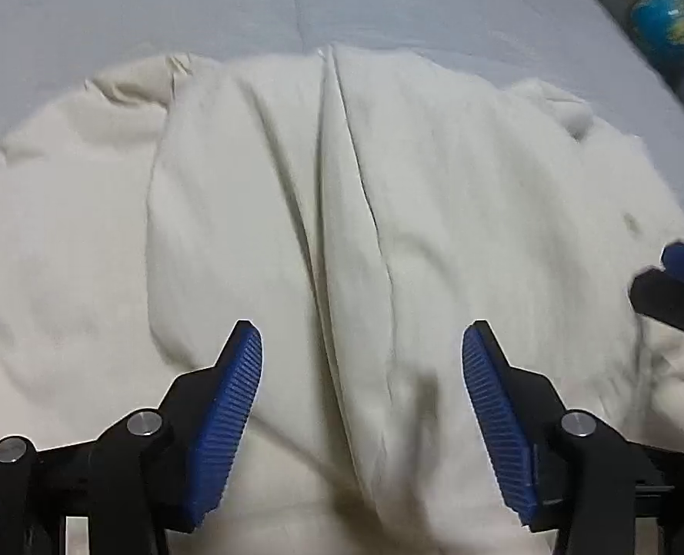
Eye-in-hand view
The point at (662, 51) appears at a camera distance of 110cm.
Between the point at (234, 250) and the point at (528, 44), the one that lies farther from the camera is the point at (528, 44).
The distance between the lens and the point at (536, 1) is 64cm.
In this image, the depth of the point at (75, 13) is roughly 39cm.
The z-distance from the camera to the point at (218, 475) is 8cm.
